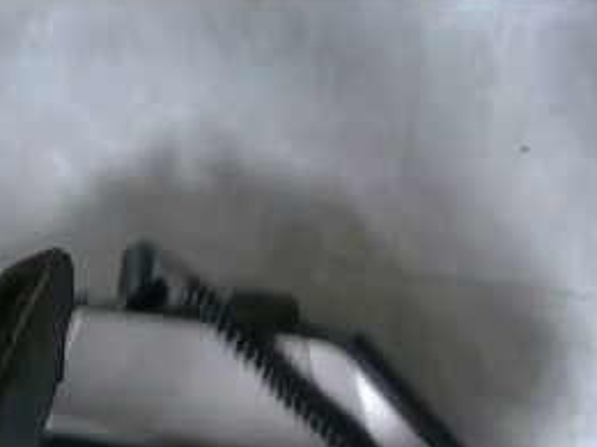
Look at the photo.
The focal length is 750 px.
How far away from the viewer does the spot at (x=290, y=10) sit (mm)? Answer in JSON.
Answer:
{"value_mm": 754}
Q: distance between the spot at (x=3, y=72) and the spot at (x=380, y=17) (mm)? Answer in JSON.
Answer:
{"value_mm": 416}
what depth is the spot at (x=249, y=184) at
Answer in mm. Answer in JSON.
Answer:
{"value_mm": 772}
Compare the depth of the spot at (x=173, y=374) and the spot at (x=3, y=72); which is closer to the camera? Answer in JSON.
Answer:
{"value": "spot at (x=173, y=374)"}
